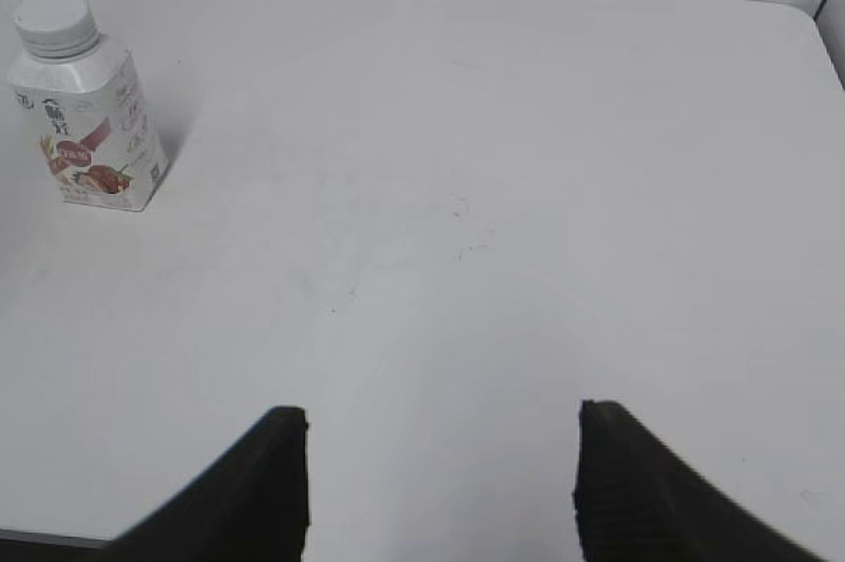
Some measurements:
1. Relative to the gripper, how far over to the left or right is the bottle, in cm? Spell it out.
Left by twenty centimetres
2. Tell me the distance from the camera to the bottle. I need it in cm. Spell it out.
Forty centimetres
